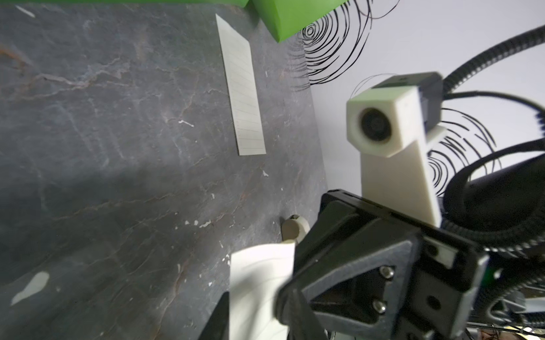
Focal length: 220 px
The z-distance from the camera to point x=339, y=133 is 68.7 cm.
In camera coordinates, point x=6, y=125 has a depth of 7.7 cm.
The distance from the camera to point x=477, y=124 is 57.3 cm.
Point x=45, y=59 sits 8.9 cm from the camera.
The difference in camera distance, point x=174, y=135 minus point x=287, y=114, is -25.2 cm.
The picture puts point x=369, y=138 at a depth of 13.2 cm.
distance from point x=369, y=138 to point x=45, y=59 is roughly 16.2 cm
